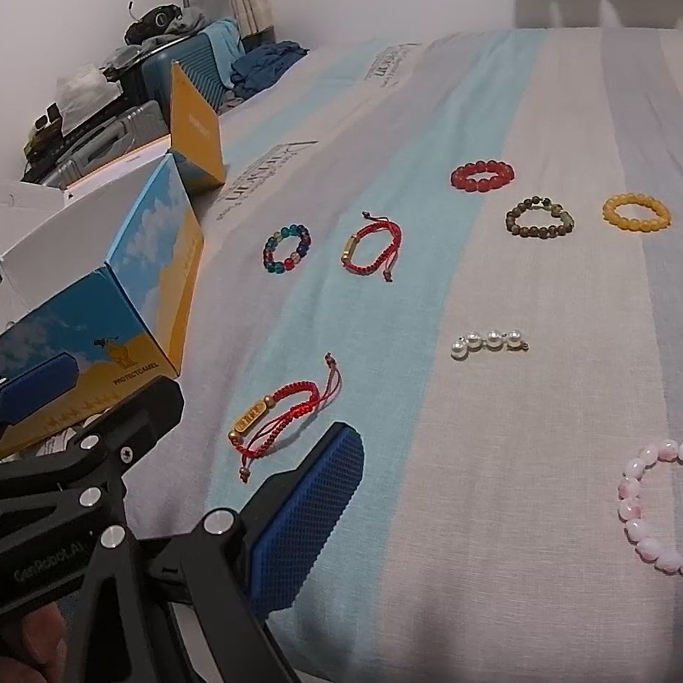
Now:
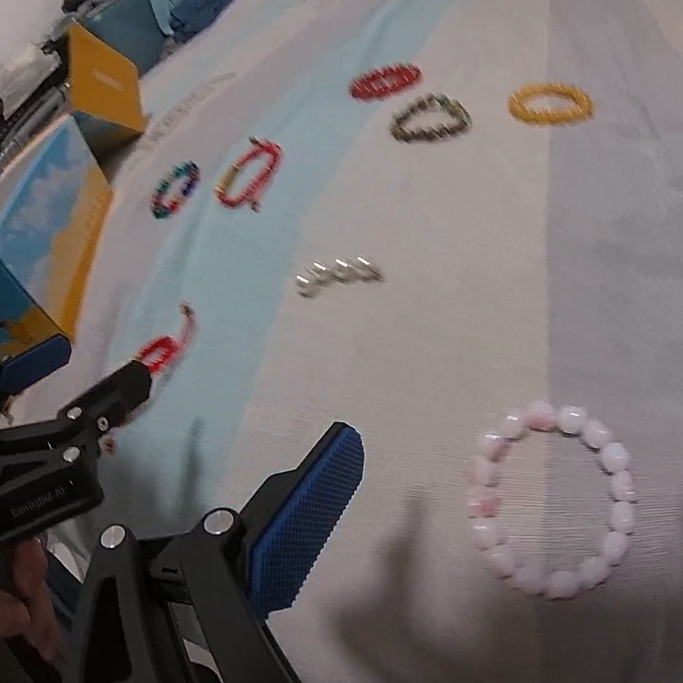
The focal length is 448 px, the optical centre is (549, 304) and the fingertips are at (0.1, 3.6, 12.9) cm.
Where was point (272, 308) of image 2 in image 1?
[426, 366]
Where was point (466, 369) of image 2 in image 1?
[608, 418]
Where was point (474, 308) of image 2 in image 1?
[607, 375]
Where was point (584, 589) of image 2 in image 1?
out of view
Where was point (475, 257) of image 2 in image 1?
[602, 337]
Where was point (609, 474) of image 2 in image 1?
out of view
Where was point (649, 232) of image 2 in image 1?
out of view
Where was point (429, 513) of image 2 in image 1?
[589, 521]
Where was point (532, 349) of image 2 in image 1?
[655, 405]
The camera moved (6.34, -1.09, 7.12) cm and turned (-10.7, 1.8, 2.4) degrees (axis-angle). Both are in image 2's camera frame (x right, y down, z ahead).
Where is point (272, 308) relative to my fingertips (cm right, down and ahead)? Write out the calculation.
Same point in image 1: (426, 366)
Lens distortion: too large to triangulate
Depth by eye ≈ 21.0 cm
Right of the camera ≈ -15.1 cm
Down from the camera ≈ 0.2 cm
From the fingertips = (right, down, depth) - fingertips = (-15.1, 0.2, 21.0) - (0.1, 3.6, 12.9) = (-15.2, -3.4, 8.1) cm
Would closing now pinch that exact spot? no
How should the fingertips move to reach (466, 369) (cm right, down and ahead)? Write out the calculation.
Same point in image 1: (608, 418)
Lens distortion: small
Without the rotation = (608, 418) rotated by (10.7, -1.8, -2.4) degrees = (595, 330)
Parallax in x = 595 - 466 = 129 px
Pixels from centre = 595 - 549 = 46 px
Depth = (focal length × move right - pixels from centre × move ahead) / parallax = (448 × 6.34 - 46 × 7.12) / 129 = (2840.32 - 327.52) / 129 = 2512.8 / 129 = 19.5 cm
Right of the camera = (x - centre x) × depth / focal length = (466 - 549) × 19.5 / 448 = -3.6 cm
Down from the camera = (y - centre y) × depth / focal length = (369 - 304) × 19.5 / 448 = 2.8 cm
From the fingertips = (right, down, depth) - fingertips = (-3.6, 2.8, 19.5) - (0.1, 3.6, 12.9) = (-3.7, -0.8, 6.6) cm
Would closing now pinch that exact spot? no
